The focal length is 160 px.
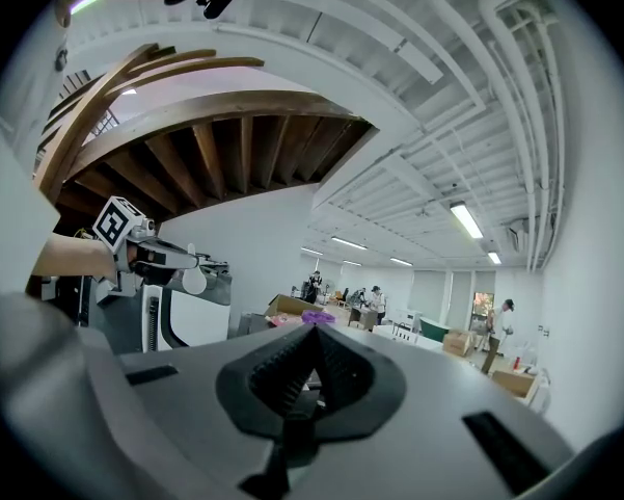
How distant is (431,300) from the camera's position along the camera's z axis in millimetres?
4677

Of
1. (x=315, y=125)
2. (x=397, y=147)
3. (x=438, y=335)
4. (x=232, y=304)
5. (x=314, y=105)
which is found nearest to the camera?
(x=314, y=105)

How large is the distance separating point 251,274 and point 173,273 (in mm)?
1680

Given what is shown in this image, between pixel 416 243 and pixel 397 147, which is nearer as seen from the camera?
pixel 397 147

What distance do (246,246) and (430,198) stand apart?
2.38 meters

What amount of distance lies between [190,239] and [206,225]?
25.0cm

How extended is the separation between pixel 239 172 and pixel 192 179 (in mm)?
444

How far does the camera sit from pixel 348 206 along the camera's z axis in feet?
9.61

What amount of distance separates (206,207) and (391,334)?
12.930ft

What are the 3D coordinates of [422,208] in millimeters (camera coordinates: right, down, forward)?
(1502, -563, 1836)

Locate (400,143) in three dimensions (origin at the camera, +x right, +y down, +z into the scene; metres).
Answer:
(0.745, -0.897, 1.065)

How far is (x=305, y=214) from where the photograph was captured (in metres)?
2.15

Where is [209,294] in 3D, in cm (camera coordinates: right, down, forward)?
(-43.5, 19.1, 58.7)

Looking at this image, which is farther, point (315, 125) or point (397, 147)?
point (397, 147)

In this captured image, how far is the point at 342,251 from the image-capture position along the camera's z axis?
5869mm

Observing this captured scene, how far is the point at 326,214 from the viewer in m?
3.49

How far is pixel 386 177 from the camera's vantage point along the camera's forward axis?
72.32 inches

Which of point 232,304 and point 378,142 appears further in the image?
point 232,304

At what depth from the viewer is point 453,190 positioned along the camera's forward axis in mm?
1586

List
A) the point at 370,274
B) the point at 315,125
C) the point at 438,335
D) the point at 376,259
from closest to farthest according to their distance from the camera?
the point at 315,125, the point at 438,335, the point at 376,259, the point at 370,274

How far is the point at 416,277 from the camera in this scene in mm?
5422

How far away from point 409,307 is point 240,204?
6438mm

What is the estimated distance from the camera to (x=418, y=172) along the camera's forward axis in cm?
153.9
